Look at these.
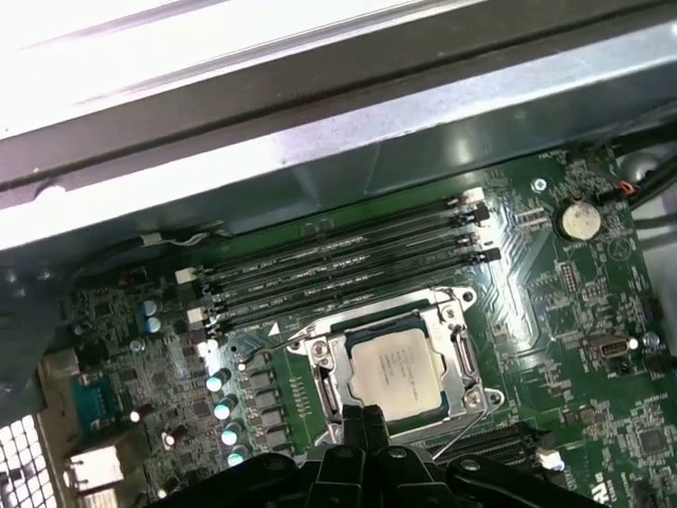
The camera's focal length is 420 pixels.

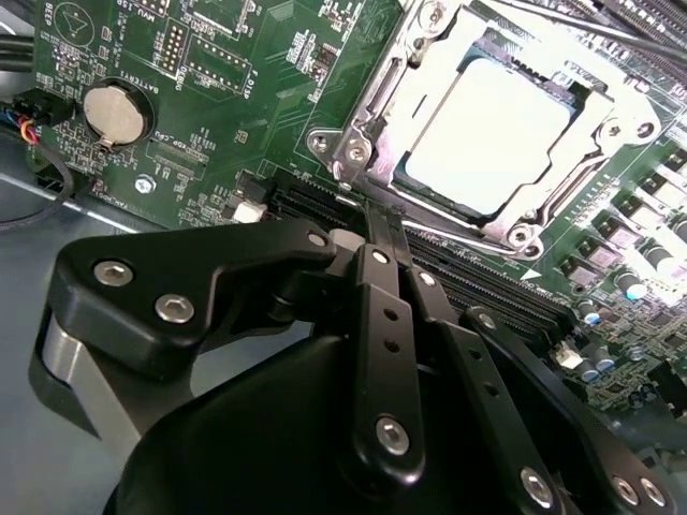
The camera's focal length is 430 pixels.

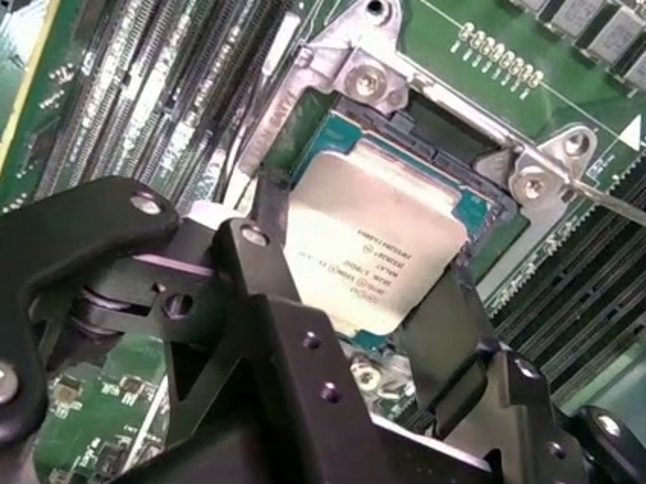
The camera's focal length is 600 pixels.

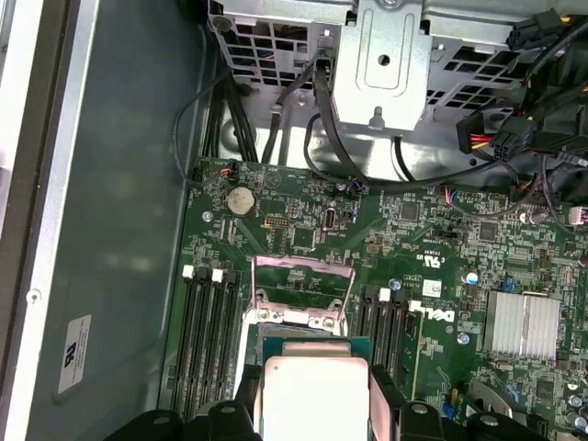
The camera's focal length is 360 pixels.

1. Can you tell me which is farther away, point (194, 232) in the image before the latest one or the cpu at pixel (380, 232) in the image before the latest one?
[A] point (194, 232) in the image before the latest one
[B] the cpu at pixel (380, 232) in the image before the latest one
[B]
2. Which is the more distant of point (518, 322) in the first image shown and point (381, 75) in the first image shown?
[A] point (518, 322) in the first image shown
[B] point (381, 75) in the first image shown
[A]
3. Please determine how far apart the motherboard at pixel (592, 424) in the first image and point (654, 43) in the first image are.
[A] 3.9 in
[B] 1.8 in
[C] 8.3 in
[C]
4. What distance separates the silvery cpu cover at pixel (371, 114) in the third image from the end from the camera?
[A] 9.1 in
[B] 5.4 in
[B]
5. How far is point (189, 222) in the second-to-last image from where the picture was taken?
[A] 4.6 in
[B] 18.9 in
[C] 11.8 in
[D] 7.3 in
[A]
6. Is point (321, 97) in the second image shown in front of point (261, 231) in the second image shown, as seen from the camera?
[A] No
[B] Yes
[A]
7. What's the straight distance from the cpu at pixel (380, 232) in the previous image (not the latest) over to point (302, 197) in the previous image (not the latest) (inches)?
0.8 in.
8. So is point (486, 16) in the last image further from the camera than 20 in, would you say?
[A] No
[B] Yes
[A]
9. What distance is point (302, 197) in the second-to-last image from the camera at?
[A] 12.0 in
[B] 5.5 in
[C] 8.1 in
[B]
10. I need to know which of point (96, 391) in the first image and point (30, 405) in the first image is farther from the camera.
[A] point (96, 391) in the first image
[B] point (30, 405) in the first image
[A]
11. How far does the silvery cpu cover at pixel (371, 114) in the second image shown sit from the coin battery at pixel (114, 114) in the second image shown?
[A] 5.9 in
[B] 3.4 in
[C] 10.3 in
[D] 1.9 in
[B]
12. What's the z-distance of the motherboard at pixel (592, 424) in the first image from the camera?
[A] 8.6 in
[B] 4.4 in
[A]
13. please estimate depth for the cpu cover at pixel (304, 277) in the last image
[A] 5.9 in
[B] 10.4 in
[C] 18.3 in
[B]
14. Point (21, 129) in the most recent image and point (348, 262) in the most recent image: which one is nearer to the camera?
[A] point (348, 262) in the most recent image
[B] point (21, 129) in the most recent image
[B]
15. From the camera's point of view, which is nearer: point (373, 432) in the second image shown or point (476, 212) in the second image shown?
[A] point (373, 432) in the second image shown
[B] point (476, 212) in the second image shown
[A]
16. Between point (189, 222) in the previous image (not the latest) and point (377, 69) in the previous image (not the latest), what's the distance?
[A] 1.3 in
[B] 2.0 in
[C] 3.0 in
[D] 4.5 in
[B]
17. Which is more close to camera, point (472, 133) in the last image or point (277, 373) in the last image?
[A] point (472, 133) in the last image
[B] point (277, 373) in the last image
[B]
